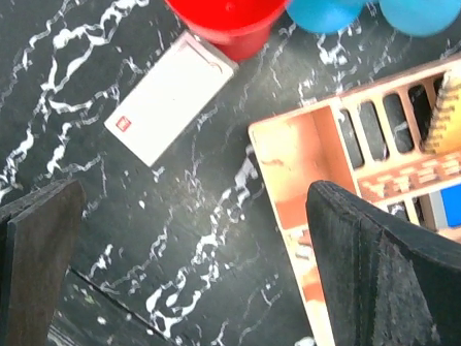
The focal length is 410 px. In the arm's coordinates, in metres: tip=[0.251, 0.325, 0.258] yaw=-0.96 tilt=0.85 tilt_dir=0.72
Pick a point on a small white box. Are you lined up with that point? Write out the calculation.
Small white box: pixel (193, 70)
Spot straight below the gripper: (229, 151)
Offset right in the image ≈ -0.030 m
Offset up in the image ≈ 0.071 m
Image right, in the arm's axes = (cos(yaw), sin(yaw)) = (cos(-0.96), sin(-0.96)) = (0.574, -0.819)
Image up, in the arm's axes = (-sin(yaw), cos(yaw)) = (0.819, 0.574)
Move = offset right · image right + offset up · image up = -0.030 · (0.574, -0.819) + 0.071 · (0.819, 0.574) = (0.041, 0.065) m
Target = tip + move = (0.251, 0.325) + (0.041, 0.065) = (0.292, 0.390) m
Distance to move = √(0.041² + 0.065²) = 0.077 m
Lined up (within 0.02 m)? 0.077 ≥ 0.02, so no
